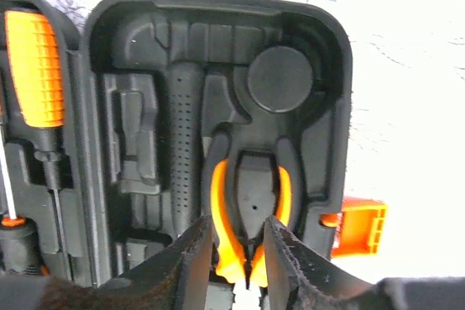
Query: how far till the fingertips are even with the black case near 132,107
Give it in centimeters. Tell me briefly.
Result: Looks like 7.5 centimeters.
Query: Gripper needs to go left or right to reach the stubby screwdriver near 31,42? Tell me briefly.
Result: Left, I think.
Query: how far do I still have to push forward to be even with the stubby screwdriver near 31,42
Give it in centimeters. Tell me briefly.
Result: 8.8 centimeters forward.
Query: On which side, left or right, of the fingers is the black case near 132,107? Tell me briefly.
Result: Left, judging by the image.
